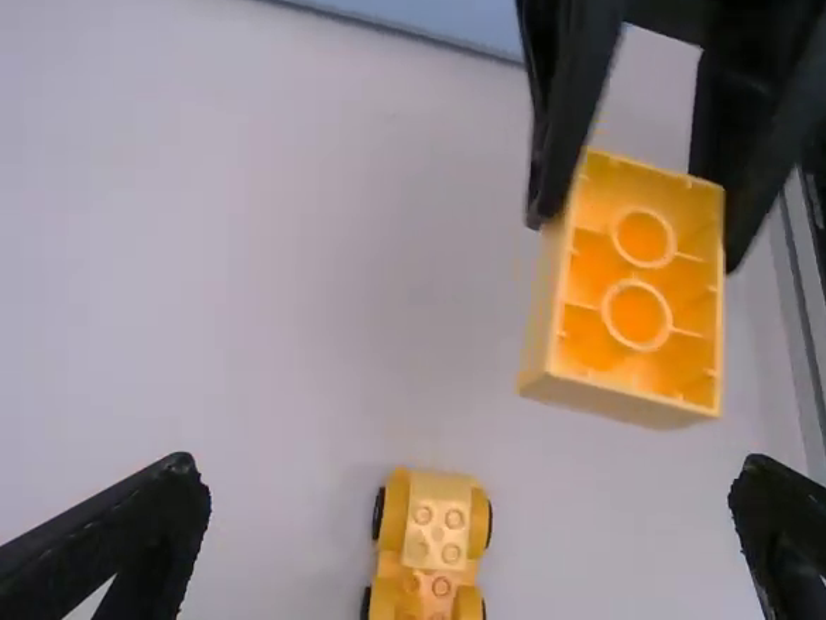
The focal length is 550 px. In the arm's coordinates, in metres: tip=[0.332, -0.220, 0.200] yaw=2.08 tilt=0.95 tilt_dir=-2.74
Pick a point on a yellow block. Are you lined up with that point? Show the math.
Yellow block: pixel (623, 343)
Spot straight below the gripper: (406, 541)
Gap right in the picture ≈ 0.027 m
Gap up in the picture ≈ 0.023 m
Picture right, in the arm's axes = (cos(yaw), sin(yaw)) = (cos(2.08), sin(2.08)) = (-0.487, 0.873)
Picture up, in the arm's axes = (-sin(yaw), cos(yaw)) = (-0.873, -0.487)
Move = gap right × picture right + gap up × picture up = 0.027 × (-0.487, 0.873) + 0.023 × (-0.873, -0.487) = (-0.033, 0.012) m
Target = tip + move = (0.332, -0.220) + (-0.033, 0.012) = (0.299, -0.208) m
Length of the move = √((-0.033)² + 0.012²) = 0.035 m
Lined up (within 0.02 m)? 0.035 ≥ 0.02, so no
